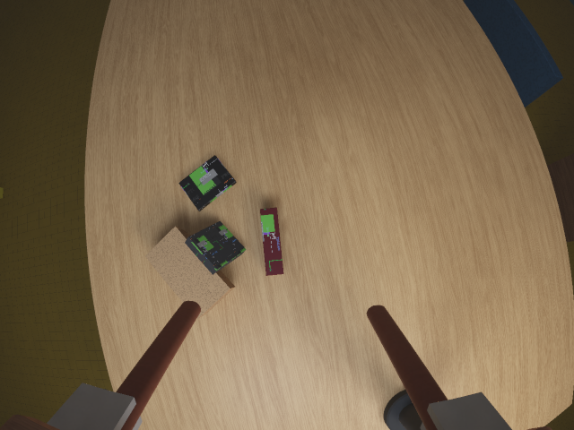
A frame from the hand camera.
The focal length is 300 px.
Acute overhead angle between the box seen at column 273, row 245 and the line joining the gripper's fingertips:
83°
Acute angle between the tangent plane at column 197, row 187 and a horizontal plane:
0°
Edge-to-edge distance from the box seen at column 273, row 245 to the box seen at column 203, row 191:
6.8 centimeters
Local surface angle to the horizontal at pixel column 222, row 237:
50°
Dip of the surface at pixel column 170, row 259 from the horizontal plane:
0°
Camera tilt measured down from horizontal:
79°
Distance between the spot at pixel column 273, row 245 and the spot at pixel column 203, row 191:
15.1 centimeters
